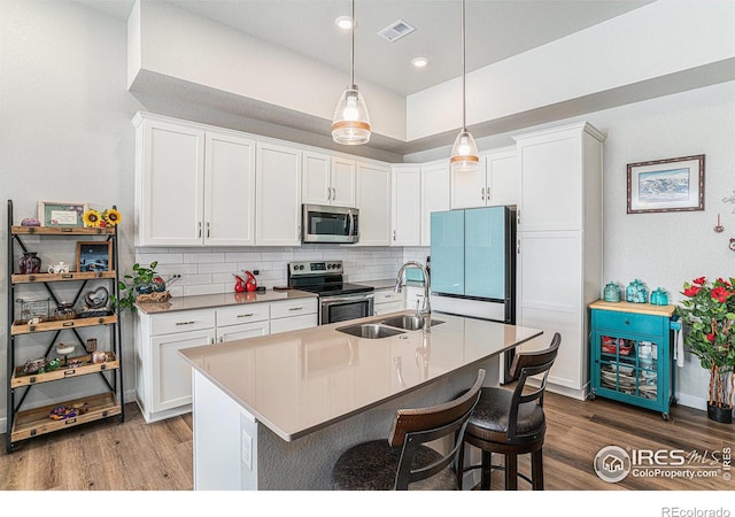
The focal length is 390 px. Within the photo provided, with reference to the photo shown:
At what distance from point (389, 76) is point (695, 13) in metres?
2.50

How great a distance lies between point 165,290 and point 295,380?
2.39 meters

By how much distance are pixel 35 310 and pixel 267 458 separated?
8.50 feet

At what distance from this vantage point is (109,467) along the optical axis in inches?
91.6

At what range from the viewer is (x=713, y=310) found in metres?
2.81

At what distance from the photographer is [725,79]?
9.74 ft

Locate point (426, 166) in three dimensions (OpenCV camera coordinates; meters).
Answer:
(0.71, -1.11, 4.64)

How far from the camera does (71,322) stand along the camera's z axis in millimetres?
2719

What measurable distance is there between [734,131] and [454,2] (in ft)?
7.84

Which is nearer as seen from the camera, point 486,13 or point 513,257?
point 486,13

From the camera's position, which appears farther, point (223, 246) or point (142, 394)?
point (223, 246)

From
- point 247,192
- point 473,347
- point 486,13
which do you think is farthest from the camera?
point 247,192

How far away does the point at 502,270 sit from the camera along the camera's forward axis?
365 centimetres

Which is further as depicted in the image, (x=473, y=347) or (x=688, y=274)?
(x=688, y=274)

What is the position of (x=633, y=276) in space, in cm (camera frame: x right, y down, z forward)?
(240, 16, 350)

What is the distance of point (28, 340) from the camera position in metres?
2.84

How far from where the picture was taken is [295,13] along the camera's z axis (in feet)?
9.93

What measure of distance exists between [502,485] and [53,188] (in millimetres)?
3662

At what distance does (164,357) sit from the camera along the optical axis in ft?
9.51

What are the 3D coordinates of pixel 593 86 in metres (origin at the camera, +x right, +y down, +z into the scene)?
(1.86, -1.42, 3.19)

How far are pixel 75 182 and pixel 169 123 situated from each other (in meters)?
0.85

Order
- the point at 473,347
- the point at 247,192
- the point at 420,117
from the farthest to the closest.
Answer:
the point at 420,117 → the point at 247,192 → the point at 473,347

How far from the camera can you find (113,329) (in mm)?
3162
